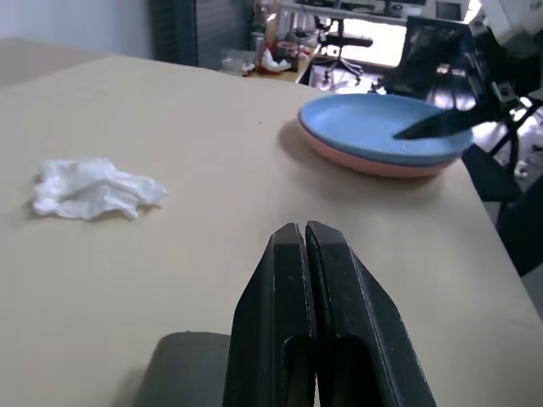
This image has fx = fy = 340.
Query: Can you tell how far the point at (75, 162) is from the camera, in centimeters? Reply in plain English.
Result: About 27.6 cm from the camera.
Query: Can you tell how far the salmon pink plate near (356, 161) is from the camera, in centimeters? Reply in plain English.
Result: About 32.5 cm from the camera.
Query: Can you tell how far the point at (249, 323) is from the camera, in centimeters? Reply in plain English.
Result: About 6.2 cm from the camera.
Query: Can you tell how far the point at (88, 231) is from the camera, in centimeters? Reply in plain English.
Result: About 23.5 cm from the camera.
Query: Can you tell how far the point at (291, 301) is from the camera, in centimeters? Reply in plain English.
Result: About 6.3 cm from the camera.
